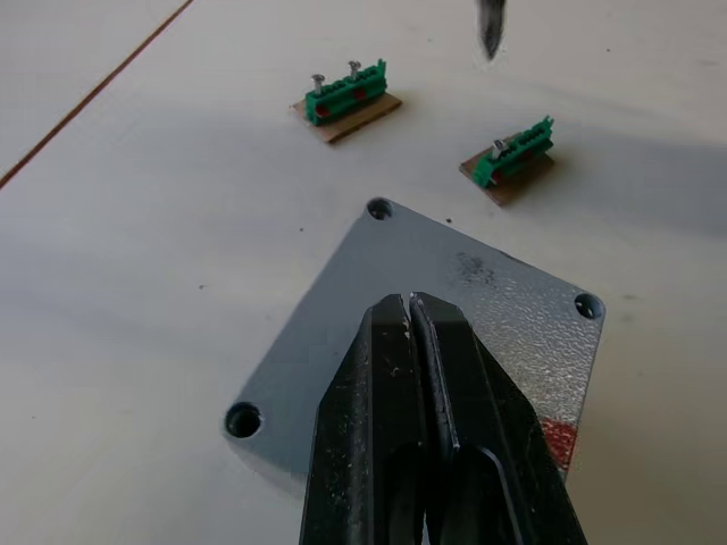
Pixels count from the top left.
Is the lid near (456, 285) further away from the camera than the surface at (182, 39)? Nope
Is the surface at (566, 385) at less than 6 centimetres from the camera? Nope
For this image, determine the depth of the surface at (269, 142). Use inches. The depth is 8.5 inches.
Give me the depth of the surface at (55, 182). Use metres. The depth is 0.191 metres.
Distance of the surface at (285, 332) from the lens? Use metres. Looks like 0.108 metres.
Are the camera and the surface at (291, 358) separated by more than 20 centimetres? Nope
